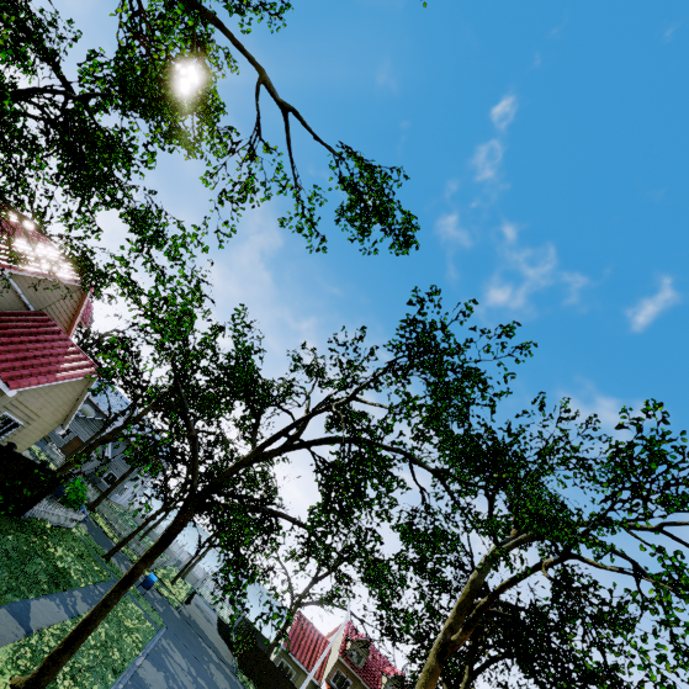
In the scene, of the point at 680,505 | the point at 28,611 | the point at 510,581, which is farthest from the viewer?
the point at 510,581

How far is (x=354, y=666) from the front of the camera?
42209mm

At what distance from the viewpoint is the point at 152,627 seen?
23075mm

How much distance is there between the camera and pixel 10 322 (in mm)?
20195

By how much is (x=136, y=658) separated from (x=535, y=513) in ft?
60.0

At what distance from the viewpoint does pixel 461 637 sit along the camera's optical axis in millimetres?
22502

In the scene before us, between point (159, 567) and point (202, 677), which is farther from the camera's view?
point (159, 567)

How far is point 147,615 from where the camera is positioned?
24401 mm

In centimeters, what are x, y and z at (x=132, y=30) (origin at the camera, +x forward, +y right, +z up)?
(1498, -826, 1225)

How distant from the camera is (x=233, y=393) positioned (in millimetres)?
13922

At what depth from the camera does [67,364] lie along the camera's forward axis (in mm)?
20414

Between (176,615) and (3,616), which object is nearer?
(3,616)

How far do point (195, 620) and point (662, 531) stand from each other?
38028 mm

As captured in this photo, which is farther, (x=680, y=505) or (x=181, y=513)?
(x=680, y=505)

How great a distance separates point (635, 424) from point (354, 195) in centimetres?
1587

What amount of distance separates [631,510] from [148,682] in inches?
853

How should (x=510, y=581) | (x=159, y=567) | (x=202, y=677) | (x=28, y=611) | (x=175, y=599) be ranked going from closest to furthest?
(x=28, y=611) < (x=510, y=581) < (x=202, y=677) < (x=175, y=599) < (x=159, y=567)

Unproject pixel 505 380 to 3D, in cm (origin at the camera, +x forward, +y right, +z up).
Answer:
(932, 379, -82)

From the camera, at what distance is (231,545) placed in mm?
9688

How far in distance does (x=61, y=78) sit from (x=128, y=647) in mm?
24392

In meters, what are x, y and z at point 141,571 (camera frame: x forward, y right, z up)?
(11.04, -5.64, -6.27)

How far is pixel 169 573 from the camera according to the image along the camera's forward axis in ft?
150

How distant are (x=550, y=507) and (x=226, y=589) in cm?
829
